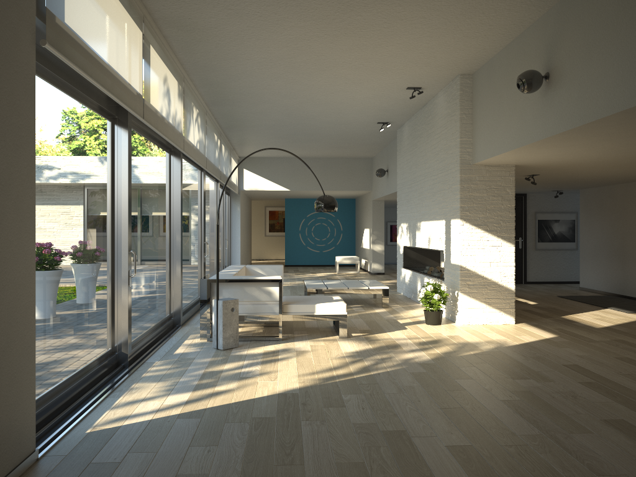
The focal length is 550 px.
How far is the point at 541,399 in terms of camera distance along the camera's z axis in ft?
12.2

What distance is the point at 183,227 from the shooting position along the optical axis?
22.8 ft

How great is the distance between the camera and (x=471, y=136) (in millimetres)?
6704

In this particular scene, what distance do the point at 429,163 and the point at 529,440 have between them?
219 inches

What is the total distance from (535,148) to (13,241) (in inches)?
182

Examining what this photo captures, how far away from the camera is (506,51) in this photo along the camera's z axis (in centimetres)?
567

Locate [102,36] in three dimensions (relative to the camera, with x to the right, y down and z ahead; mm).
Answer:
(-1431, -1297, 3663)

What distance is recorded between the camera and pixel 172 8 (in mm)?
4724

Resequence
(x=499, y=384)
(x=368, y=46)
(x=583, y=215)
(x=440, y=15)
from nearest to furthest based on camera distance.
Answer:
(x=499, y=384) → (x=440, y=15) → (x=368, y=46) → (x=583, y=215)

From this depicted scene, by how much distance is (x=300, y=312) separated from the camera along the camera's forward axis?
5825mm

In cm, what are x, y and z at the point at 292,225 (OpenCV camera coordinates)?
(-83, -20, 1771)

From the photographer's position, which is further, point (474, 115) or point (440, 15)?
point (474, 115)

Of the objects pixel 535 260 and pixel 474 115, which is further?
pixel 535 260

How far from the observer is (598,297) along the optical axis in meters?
9.33

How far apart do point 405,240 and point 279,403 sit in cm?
634

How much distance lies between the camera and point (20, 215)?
2.57 meters

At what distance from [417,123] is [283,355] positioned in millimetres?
5122

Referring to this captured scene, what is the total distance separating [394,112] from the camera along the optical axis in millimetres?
8829

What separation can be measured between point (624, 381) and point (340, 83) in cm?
471

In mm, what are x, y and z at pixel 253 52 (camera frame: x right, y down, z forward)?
(-687, -1912, 5886)

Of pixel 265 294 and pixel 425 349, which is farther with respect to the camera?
pixel 265 294

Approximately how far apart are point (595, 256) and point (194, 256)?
7.30 meters

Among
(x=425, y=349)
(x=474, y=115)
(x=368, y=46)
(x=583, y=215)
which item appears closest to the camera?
(x=425, y=349)
